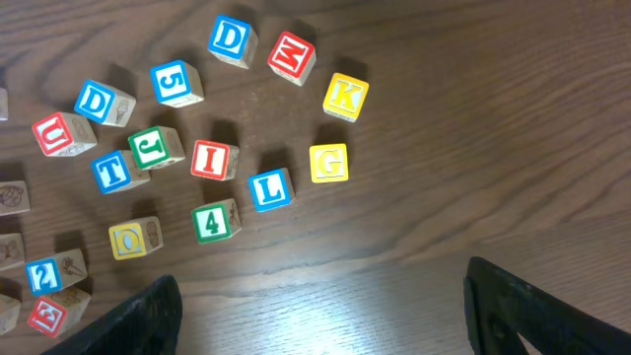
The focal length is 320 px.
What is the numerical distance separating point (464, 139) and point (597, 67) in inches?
5.04

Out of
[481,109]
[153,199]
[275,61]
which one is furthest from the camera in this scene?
[153,199]

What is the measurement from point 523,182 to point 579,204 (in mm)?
53

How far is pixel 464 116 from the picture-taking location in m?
0.285

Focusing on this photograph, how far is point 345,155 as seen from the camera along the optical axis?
26.2cm

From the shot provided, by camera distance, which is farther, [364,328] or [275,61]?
[364,328]

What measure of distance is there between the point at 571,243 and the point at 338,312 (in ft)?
0.721

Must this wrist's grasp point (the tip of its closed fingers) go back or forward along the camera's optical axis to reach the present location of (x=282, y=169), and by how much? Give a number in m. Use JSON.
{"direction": "forward", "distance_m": 0.177}

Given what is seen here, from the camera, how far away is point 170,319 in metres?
0.089

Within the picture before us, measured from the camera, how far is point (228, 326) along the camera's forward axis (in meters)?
0.310

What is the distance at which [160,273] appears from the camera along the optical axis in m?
0.311

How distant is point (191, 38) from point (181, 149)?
10.3 cm

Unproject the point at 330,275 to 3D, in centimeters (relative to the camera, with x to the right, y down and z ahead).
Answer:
(1.7, 9.4, 30.1)

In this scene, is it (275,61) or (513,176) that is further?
(513,176)

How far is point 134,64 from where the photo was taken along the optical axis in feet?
0.987

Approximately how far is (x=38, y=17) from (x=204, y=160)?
22.2cm

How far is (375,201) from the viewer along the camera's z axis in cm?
29.4

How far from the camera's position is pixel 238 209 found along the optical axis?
0.302m

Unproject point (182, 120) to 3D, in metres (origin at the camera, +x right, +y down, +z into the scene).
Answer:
(-0.122, -0.052, 0.301)

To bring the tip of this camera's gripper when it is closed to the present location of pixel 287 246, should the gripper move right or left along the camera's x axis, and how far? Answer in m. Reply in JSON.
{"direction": "left", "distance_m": 0.023}

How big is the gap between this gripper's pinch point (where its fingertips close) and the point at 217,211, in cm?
19.5

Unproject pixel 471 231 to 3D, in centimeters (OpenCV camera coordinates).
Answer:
(14.5, 5.0, 29.0)

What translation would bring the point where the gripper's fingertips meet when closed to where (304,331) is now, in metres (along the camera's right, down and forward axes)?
(-0.008, 0.114, 0.211)

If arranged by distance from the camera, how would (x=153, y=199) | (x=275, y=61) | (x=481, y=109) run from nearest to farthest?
(x=275, y=61) < (x=481, y=109) < (x=153, y=199)

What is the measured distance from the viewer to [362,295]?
300mm

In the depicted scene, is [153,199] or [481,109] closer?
[481,109]

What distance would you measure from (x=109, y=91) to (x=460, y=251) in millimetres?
341
